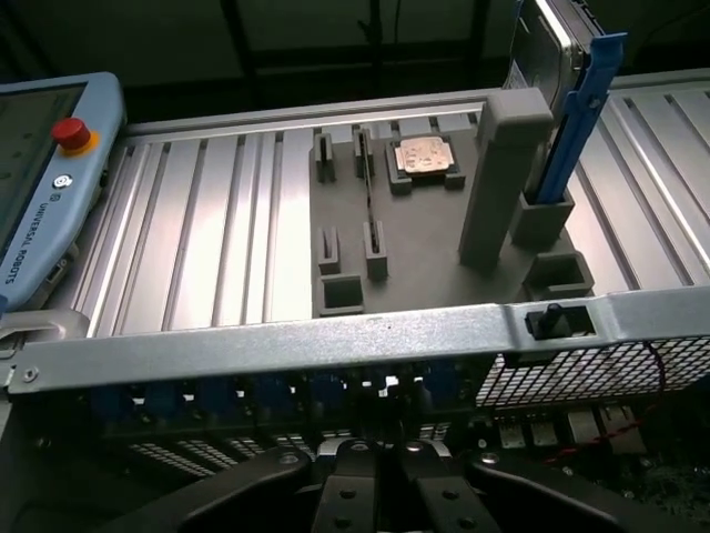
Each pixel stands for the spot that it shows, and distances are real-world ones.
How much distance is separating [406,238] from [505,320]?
239 millimetres

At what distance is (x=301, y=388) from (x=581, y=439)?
0.160 m

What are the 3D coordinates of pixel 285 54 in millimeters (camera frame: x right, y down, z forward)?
(-228, -724, 1449)

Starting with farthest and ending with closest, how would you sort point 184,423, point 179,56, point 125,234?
1. point 179,56
2. point 125,234
3. point 184,423

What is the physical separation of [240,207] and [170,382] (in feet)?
0.959

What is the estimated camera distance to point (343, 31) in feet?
4.483

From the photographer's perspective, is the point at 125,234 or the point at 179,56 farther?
the point at 179,56

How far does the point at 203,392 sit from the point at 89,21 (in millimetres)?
1731

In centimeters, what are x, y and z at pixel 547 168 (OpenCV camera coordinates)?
(13.7, -7.3, 30.7)

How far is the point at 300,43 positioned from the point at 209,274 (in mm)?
1288

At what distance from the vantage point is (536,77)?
0.293m

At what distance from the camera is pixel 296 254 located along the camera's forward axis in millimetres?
373

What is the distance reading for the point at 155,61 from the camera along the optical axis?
1511mm

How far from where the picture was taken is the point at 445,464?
0.100 m

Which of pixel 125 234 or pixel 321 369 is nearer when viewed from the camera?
pixel 321 369

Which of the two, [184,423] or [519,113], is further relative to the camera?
[519,113]

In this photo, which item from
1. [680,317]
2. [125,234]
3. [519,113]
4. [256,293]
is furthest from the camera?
[125,234]

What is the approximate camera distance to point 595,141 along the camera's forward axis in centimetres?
42.6

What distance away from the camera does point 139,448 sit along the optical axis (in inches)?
7.11

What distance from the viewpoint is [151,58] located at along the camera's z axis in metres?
1.506

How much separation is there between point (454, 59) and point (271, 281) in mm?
1355

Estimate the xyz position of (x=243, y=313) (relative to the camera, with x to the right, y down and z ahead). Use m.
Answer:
(-0.087, 0.033, 0.344)

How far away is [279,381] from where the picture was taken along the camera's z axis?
15.8 centimetres
